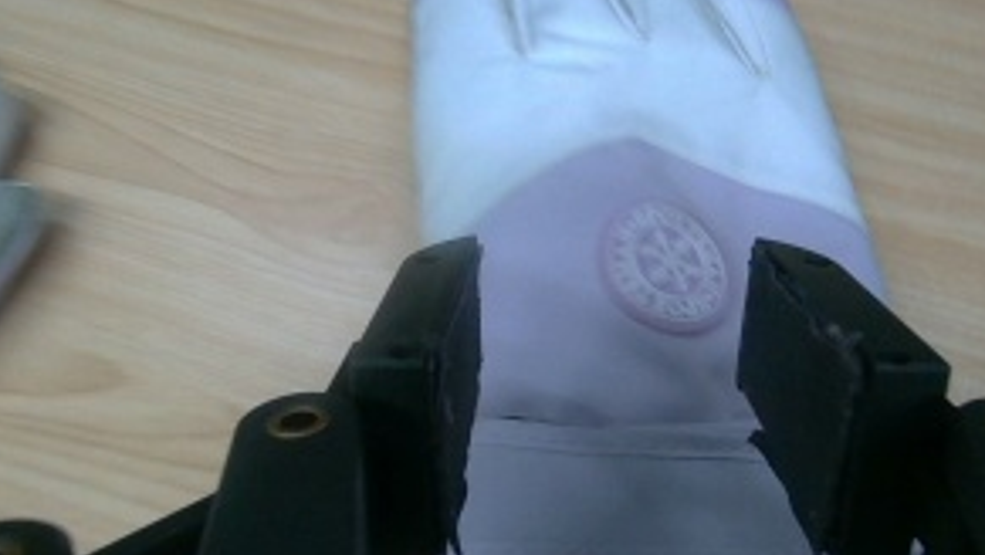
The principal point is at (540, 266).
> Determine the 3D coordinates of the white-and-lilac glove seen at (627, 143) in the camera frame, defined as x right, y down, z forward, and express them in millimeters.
20, -28, 166
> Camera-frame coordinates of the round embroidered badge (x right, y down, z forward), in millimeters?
25, 1, 148
